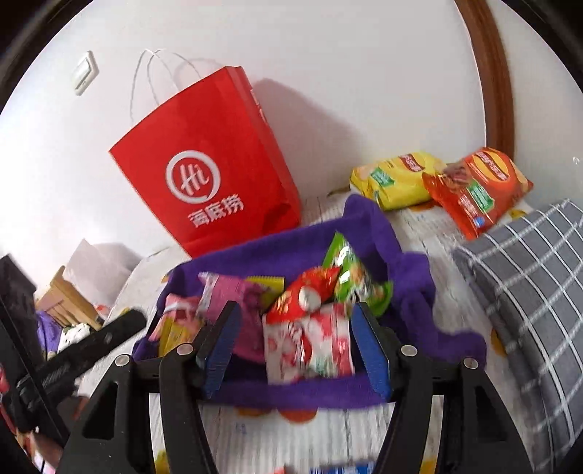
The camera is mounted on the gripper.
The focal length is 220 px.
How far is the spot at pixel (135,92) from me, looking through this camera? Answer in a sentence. I'd say 0.269 m.
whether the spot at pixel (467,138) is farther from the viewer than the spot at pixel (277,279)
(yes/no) yes
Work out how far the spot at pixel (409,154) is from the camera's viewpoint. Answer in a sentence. It's roughly 0.325 m from the lens.
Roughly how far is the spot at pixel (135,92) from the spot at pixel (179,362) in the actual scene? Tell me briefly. About 0.483 m apart.
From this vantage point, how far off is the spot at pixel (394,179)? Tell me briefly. Roughly 0.295 m from the viewpoint.
